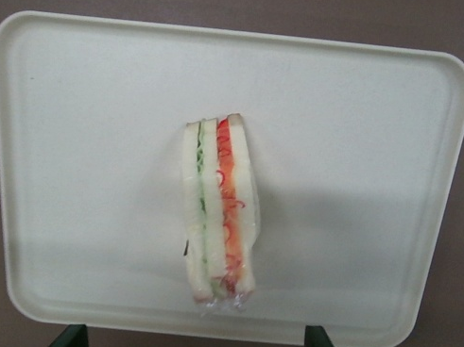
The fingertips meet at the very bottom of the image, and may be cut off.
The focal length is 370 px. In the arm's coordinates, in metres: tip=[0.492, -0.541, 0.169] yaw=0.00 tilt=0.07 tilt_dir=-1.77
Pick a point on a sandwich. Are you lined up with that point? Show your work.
Sandwich: pixel (219, 208)
Going straight down, the gripper lands at: (209, 260)
Gap right in the picture ~ 0.008 m
Gap up in the picture ~ 0.032 m
Picture right, in the arm's axes = (cos(yaw), sin(yaw)) = (cos(0.00), sin(0.00)) = (1.000, 0.000)
Picture up, in the arm's axes = (-sin(yaw), cos(yaw)) = (0.000, 1.000)
Move = gap right * picture right + gap up * picture up = 0.008 * (1.000, 0.000) + 0.032 * (0.000, 1.000) = (0.008, 0.032) m
Target = tip + move = (0.492, -0.541) + (0.008, 0.032) = (0.500, -0.509) m
Distance to move = sqrt(0.008**2 + 0.032**2) = 0.033 m
Lined up (within 0.02 m)? 0.033 >= 0.02, so no
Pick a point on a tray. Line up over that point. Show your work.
Tray: pixel (92, 171)
Going straight down, the gripper lands at: (209, 260)
Gap right in the picture ~ -0.103 m
Gap up in the picture ~ 0.052 m
Picture right, in the arm's axes = (cos(yaw), sin(yaw)) = (cos(0.00), sin(0.00)) = (1.000, 0.000)
Picture up, in the arm's axes = (-sin(yaw), cos(yaw)) = (0.000, 1.000)
Move = gap right * picture right + gap up * picture up = -0.103 * (1.000, 0.000) + 0.052 * (0.000, 1.000) = (-0.103, 0.052) m
Target = tip + move = (0.492, -0.541) + (-0.103, 0.052) = (0.389, -0.489) m
Distance to move = sqrt((-0.103)**2 + 0.052**2) = 0.115 m
Lined up already (within 0.02 m)? 0.115 >= 0.02, so no
